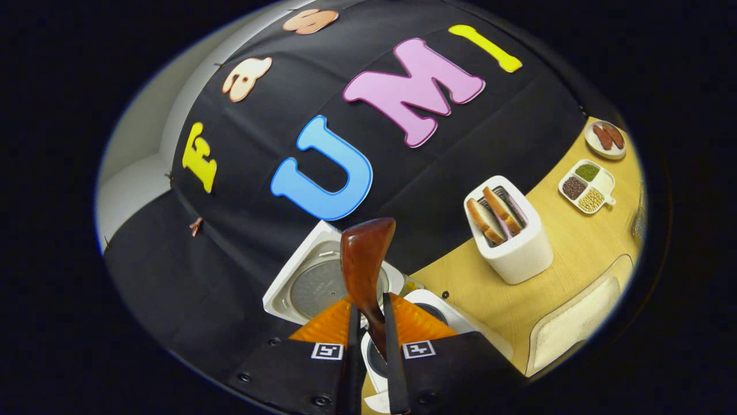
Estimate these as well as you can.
Q1. What is the distance between the camera and the wooden spoon located at [364, 271]? Report lengths in m. No need to be exact.
A1. 0.10 metres, roughly.

Q2. What's the 3D distance the surface at [263, 97] to the wooden spoon located at [364, 271]? Report lengths in m. No need to be exact.
A2. Somewhere around 0.73 metres.

Q3. Is the surface at [287, 310] less than 0.2 metres out from the lens? Reply YES or NO.
A3. NO.

